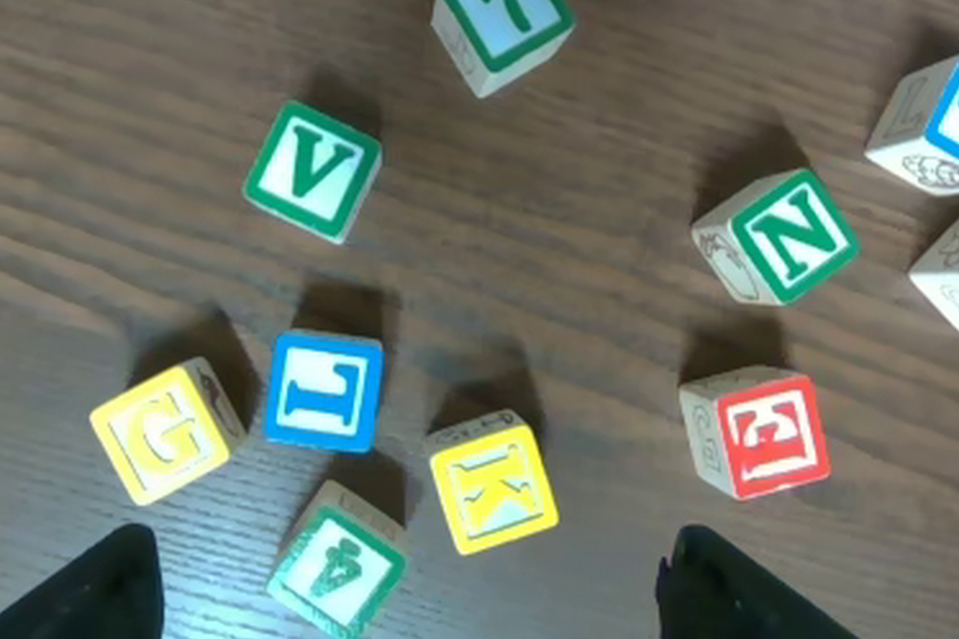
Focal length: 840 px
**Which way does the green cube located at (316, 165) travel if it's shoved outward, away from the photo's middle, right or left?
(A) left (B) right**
(A) left

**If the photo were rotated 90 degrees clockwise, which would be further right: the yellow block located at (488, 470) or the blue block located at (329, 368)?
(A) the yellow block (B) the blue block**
(B) the blue block

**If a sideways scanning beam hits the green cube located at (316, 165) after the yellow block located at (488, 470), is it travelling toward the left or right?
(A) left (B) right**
(A) left

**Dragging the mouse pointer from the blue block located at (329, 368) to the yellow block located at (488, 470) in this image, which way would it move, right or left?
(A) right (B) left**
(A) right

